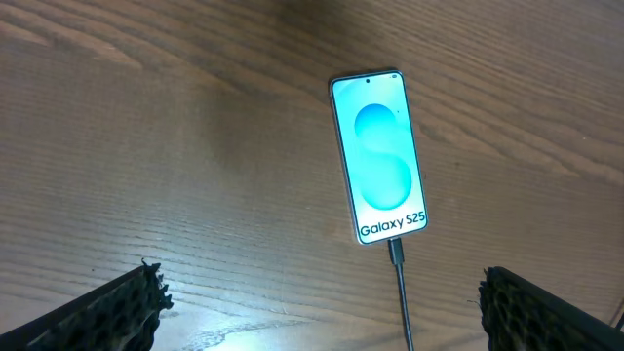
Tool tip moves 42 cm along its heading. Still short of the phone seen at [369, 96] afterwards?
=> no
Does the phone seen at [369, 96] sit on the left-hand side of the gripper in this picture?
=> no
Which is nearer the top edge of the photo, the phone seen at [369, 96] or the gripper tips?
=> the phone seen at [369, 96]
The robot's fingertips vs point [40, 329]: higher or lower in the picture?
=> higher
